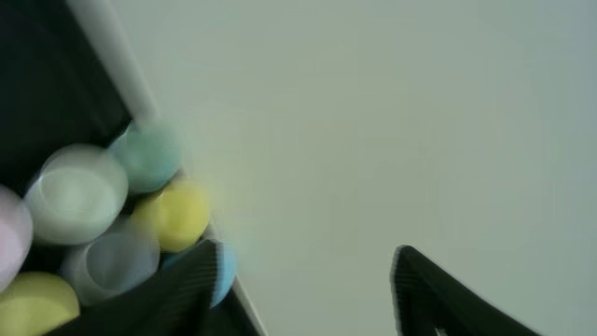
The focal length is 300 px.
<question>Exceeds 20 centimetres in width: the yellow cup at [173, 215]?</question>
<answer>no</answer>
